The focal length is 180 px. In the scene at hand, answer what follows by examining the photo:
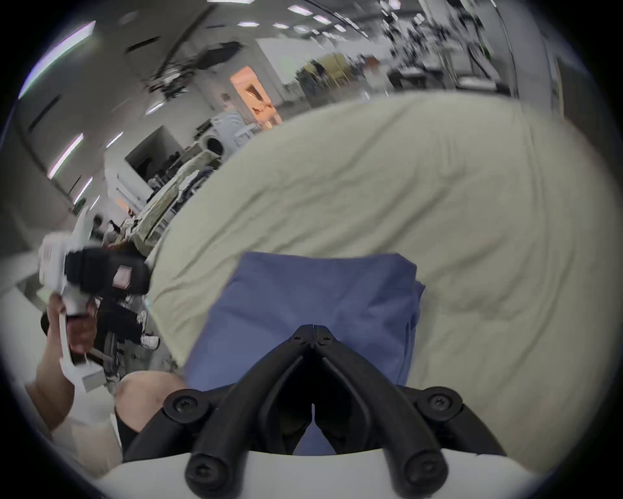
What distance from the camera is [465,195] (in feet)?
0.542

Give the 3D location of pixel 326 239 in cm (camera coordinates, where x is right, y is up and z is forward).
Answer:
(1.8, 1.3, 22.4)

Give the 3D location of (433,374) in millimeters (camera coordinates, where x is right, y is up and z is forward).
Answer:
(92, -94, 99)

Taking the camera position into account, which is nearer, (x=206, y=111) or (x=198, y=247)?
(x=198, y=247)

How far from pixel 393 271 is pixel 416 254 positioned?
0.149ft

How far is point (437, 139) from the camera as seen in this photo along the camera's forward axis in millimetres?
241

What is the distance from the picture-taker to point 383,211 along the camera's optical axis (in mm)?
209

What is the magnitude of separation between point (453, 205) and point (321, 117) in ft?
2.094

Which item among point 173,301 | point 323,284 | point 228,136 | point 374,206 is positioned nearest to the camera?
point 323,284

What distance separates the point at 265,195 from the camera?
14.72 inches

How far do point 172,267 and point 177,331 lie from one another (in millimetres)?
236

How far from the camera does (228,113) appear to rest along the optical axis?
2.118m

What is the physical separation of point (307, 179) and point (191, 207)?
663 mm

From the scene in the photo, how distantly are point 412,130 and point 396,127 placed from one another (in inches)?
1.73

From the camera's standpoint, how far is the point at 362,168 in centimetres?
27.9

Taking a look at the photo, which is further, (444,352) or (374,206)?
(374,206)

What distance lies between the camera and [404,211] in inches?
7.67

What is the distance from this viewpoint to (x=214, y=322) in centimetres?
18.9

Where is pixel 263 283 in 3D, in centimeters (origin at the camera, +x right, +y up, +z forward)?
(-5.0, -3.6, 19.1)

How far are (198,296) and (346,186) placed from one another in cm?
31.5

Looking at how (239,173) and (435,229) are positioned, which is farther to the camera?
(239,173)

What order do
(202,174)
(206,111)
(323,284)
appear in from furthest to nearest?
1. (206,111)
2. (202,174)
3. (323,284)

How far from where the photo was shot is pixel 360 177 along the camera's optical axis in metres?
0.267
